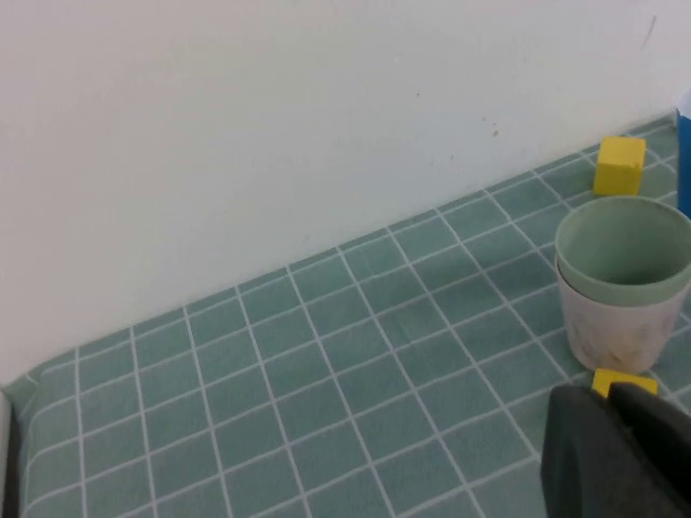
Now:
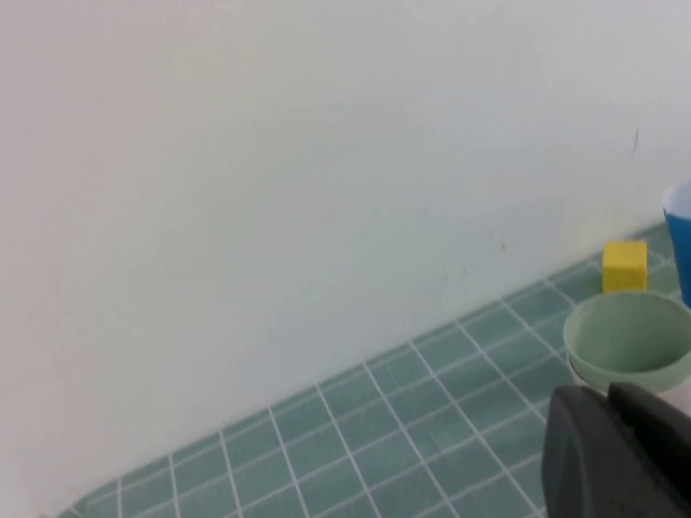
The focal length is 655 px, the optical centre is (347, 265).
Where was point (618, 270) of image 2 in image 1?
[613, 167]
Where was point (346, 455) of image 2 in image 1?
[314, 340]
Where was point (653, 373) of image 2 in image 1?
[646, 286]
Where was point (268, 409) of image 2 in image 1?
[235, 288]
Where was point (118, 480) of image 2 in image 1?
[75, 350]
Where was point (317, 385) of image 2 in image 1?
[288, 267]
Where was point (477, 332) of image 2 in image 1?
[457, 222]
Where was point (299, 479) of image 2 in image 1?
[265, 360]
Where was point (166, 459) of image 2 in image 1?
[127, 331]
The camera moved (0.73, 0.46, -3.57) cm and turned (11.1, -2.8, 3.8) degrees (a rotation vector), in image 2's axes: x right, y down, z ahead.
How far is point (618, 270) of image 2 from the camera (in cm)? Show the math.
Match in image 1: (613, 167)
Lens distortion: small
With the camera's turn undone = (613, 167) rotated by (-11.1, 2.8, -3.8) degrees = (644, 275)
Parallax in x = 644 - 618 = 26 px
Pixels from centre = 644 - 347 = 297 px
Depth = (focal length · move right - pixels from centre · move ahead) / parallax = (655 · 0.73 - 297 · (-3.57)) / 26 = (478.15 - (-1060.29)) / 26 = 1538.44 / 26 = 59.2 cm
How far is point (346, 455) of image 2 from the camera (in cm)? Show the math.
Match in image 1: (314, 340)
Lens distortion: small
With the camera's turn undone = (314, 340) rotated by (-11.1, 2.8, -3.8) degrees = (355, 474)
Parallax in y = 474 - 455 = 19 px
Pixels from centre = 474 - 265 = 209 px
Depth = (focal length · move down - pixels from centre · move ahead) / parallax = (655 · 0.46 - 209 · (-3.57)) / 19 = (301.3 - (-746.13)) / 19 = 1047.43 / 19 = 55.1 cm
